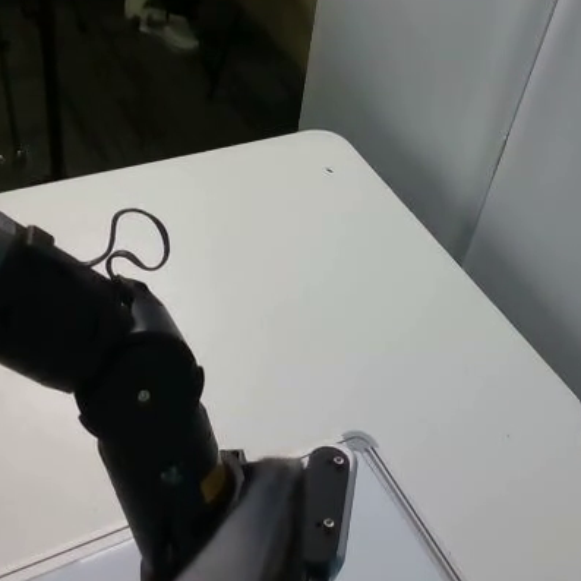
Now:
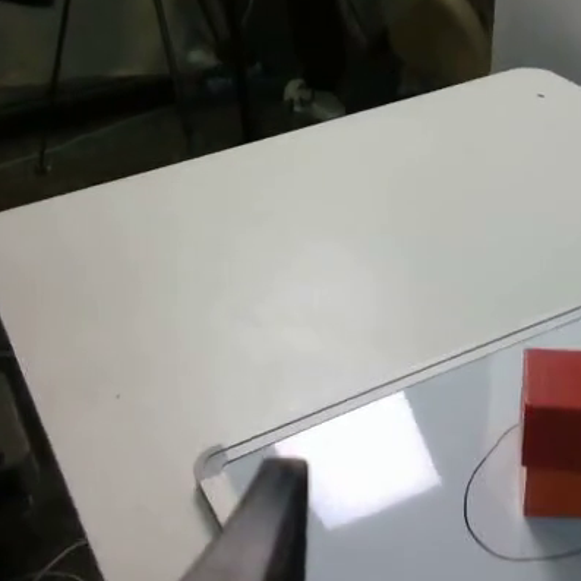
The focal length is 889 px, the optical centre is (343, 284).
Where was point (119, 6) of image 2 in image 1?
out of view
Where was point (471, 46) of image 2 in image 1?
[309, 23]
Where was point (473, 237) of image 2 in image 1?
[221, 354]
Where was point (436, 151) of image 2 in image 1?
[211, 234]
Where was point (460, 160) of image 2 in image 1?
[232, 249]
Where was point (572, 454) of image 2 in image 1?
out of view
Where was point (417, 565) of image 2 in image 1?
out of view
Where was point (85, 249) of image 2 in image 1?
out of view
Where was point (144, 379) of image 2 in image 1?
out of view
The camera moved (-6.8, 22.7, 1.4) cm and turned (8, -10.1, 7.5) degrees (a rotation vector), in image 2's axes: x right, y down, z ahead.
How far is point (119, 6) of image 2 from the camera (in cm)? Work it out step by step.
Same point in image 1: out of view, so can't triangulate
Depth ≈ 280.8 cm
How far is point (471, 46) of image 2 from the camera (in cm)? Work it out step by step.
Same point in image 1: (309, 23)
Lens distortion: small
Without the rotation = (309, 23) rotated by (-8, 10.1, -7.5) degrees = (440, 149)
Parallax in y = 149 - 46 = 103 px
Pixels from centre = 149 - 284 = -135 px
Depth = (focal length · move down - pixels from centre · move ahead) / parallax = (889 · 22.7 - (-135) · 1.4) / 103 = (20180.3 - (-189)) / 103 = 20369.3 / 103 = 197.8 cm
